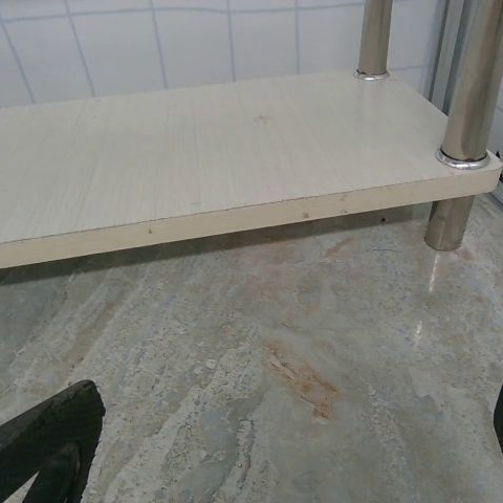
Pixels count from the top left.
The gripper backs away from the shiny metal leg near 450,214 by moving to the left.
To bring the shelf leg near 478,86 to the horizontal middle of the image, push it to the left.
